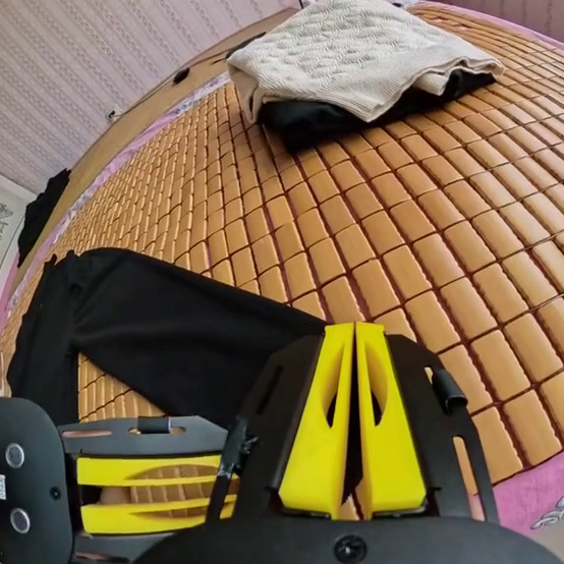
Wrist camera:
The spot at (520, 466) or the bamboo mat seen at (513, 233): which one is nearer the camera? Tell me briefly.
The spot at (520, 466), by the look of it.
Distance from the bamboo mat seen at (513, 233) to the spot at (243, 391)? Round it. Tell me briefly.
Looks like 27 cm.
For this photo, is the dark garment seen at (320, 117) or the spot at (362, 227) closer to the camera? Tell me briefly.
The spot at (362, 227) is the nearer one.
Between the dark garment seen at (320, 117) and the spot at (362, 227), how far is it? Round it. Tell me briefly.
It's about 17 cm.
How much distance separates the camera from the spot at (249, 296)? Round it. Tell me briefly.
It's 29 cm away.
